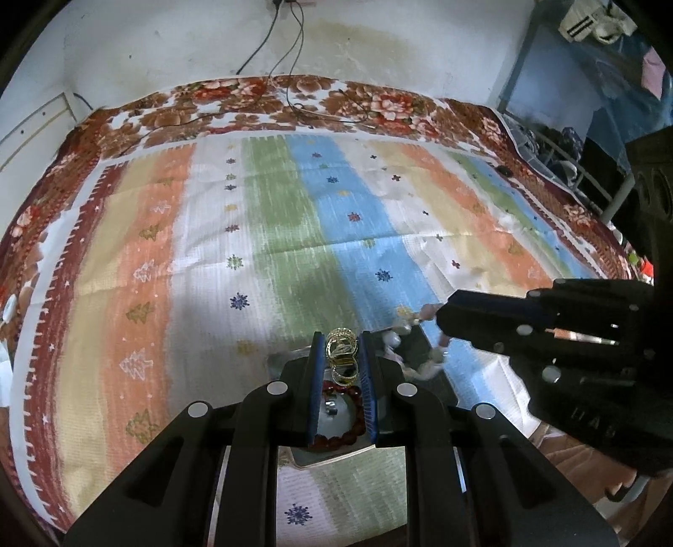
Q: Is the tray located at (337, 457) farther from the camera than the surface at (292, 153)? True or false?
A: False.
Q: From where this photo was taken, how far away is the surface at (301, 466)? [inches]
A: 7.3 in.
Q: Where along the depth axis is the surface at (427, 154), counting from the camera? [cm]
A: 68.2 cm.
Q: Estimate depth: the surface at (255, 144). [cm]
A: 52.4 cm.
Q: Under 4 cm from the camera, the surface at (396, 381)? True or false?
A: False.
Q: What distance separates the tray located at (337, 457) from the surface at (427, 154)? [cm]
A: 76.9 cm.
